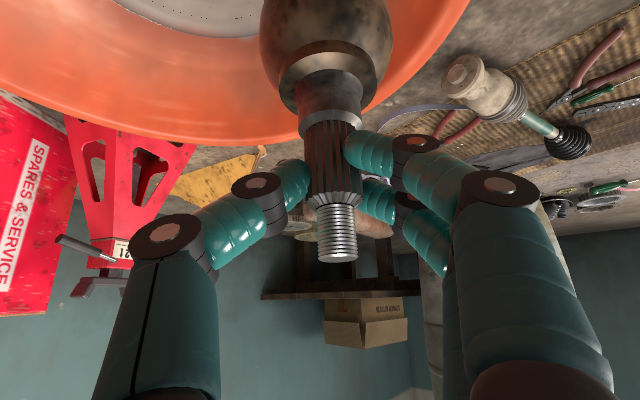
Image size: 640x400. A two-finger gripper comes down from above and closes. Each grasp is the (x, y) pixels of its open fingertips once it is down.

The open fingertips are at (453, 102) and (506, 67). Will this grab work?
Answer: Yes

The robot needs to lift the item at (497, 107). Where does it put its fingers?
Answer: [[460, 105], [514, 72]]

